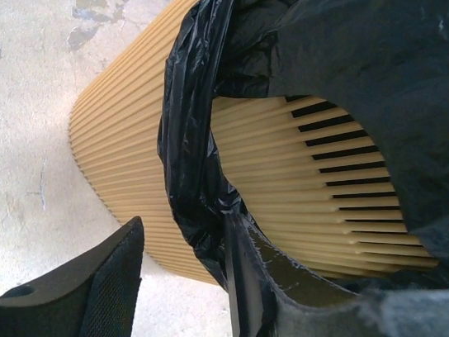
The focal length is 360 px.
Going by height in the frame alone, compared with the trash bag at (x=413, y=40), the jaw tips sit lower.
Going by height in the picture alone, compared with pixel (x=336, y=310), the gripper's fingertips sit higher.
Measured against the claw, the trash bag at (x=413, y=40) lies right.
